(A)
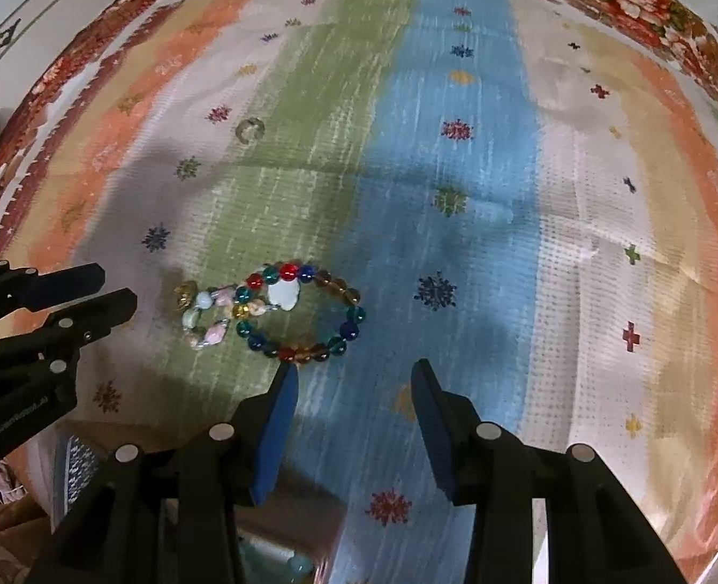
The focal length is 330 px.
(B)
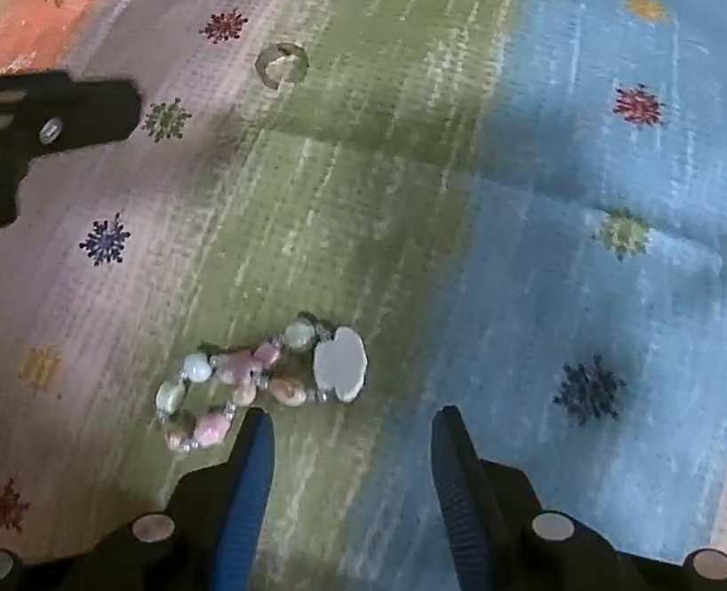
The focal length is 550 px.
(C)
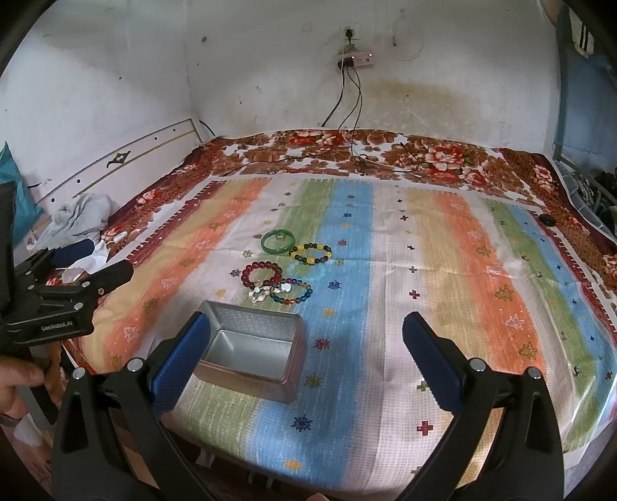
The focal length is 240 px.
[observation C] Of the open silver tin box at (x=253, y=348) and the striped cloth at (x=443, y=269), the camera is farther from the striped cloth.
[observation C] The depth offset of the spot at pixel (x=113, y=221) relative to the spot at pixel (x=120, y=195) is -12 centimetres.
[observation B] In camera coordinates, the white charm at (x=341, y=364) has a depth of 18 centimetres.
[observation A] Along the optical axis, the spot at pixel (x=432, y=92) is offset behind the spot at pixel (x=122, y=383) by 5 centimetres.
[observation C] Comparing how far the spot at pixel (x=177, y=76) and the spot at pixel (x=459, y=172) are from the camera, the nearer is the spot at pixel (x=459, y=172).
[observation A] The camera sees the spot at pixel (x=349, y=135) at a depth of 21 centimetres.
